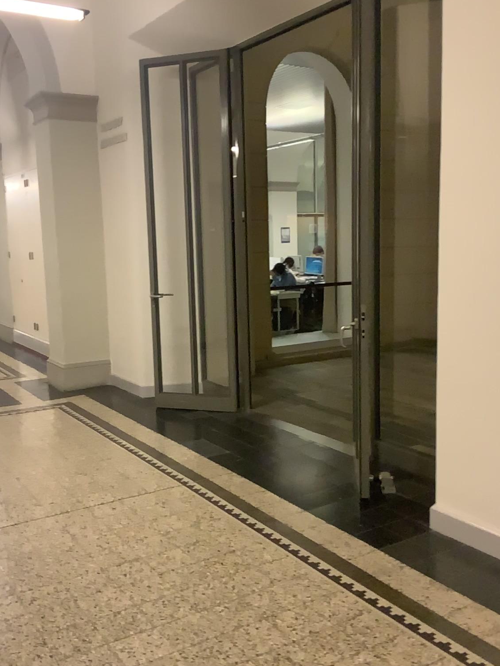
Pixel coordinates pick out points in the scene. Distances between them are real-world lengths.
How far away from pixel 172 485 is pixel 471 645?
222cm

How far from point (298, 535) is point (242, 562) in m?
0.40

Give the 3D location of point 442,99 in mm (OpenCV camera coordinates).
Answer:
(925, -1124, 3384)

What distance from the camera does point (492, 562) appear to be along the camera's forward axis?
130 inches

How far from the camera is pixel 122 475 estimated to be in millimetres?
4596

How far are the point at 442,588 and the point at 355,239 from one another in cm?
246

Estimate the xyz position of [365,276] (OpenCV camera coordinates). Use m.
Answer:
(0.78, -0.38, 4.75)

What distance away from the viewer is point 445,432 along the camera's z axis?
140 inches

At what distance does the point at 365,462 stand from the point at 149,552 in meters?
1.78

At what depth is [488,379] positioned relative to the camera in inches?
132

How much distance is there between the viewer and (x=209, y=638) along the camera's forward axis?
8.98 feet

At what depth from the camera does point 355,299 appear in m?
4.89

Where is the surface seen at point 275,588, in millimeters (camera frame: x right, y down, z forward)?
(113, 1122, 3114)

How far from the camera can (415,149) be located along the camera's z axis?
4816mm

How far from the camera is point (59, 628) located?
2.84m

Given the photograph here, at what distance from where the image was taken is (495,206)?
127 inches
